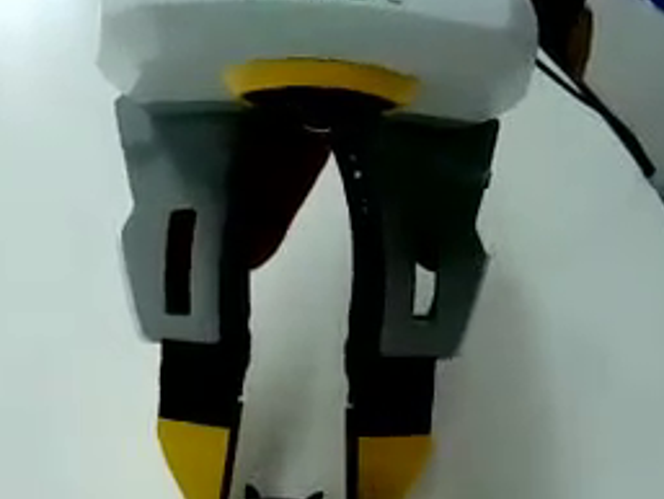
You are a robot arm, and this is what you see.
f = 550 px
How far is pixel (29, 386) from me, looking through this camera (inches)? About 7.8 inches
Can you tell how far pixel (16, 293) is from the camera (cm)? About 23.8 centimetres
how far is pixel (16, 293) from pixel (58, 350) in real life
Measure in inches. About 1.9 inches
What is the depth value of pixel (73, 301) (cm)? About 23.7 centimetres
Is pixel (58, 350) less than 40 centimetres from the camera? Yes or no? Yes
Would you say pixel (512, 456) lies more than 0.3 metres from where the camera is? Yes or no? No
